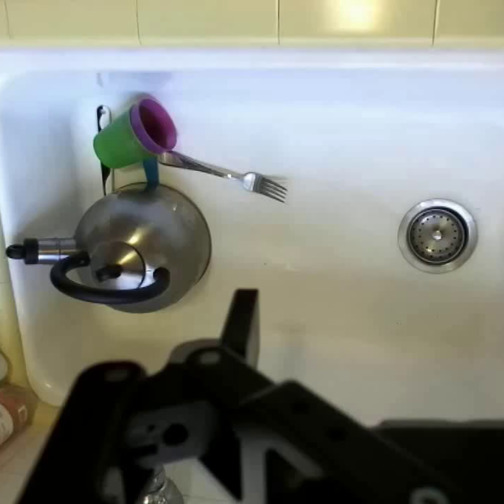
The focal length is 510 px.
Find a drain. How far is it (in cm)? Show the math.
Pixel: (436, 233)
Opposite edges: (398, 236), (476, 236)
Apparent size = 476 - 398 = 78 px
Actual size ~ 10.9 cm
Distance = focal length * actual size / apparent size = 510 * 10.9 / 78 = 71.3 cm
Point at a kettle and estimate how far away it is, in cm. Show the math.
Pixel: (137, 249)
Opposite edges: (90, 207), (145, 312)
Apparent size = sqrt((145 - 90)**2 + (312 - 207)**2) = 119 px
Actual size ~ 16.7 cm
Distance = focal length * actual size / apparent size = 510 * 16.7 / 119 = 71.6 cm
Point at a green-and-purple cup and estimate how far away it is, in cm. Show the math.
Pixel: (137, 137)
Opposite edges: (94, 149), (170, 118)
Apparent size = sqrt((170 - 94)**2 + (149 - 118)**2) = 82 px
Actual size ~ 11.7 cm
Distance = focal length * actual size / apparent size = 510 * 11.7 / 82 = 72.8 cm
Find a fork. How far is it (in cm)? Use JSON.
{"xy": [258, 183], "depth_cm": 76.3}
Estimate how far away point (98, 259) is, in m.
0.68
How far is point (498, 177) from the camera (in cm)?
70.3
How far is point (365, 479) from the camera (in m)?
0.07
